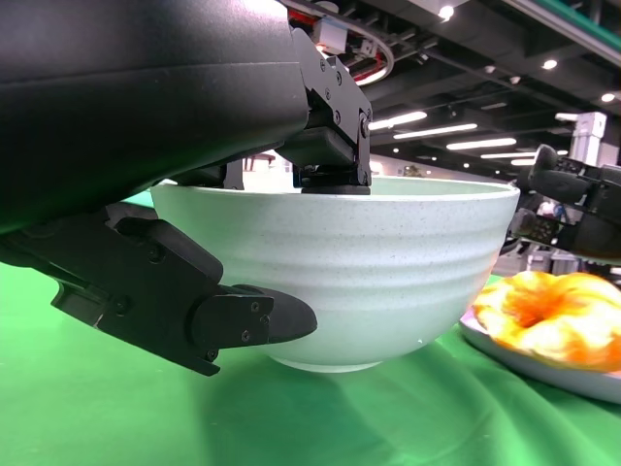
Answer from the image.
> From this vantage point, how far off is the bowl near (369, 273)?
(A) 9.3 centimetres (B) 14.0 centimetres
(B) 14.0 centimetres
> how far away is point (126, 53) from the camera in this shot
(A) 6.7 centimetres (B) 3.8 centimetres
(A) 6.7 centimetres
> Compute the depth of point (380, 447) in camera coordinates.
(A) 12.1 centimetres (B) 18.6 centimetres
(B) 18.6 centimetres
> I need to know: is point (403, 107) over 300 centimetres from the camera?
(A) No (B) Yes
(B) Yes
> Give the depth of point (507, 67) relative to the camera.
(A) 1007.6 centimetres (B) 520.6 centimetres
(B) 520.6 centimetres
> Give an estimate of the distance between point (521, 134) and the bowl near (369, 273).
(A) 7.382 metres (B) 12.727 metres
(A) 7.382 metres
